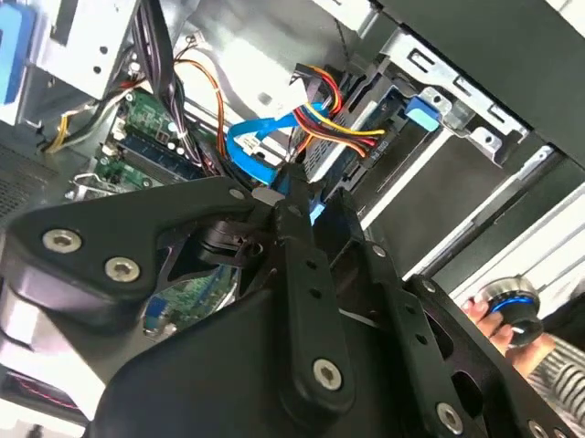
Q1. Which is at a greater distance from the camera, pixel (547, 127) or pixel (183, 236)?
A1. Pixel (547, 127)

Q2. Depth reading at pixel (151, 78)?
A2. 22.7 cm

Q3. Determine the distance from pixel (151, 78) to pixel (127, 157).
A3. 12.6 cm

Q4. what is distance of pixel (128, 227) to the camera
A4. 7.7 cm

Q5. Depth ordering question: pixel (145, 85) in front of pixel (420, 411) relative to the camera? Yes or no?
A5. No

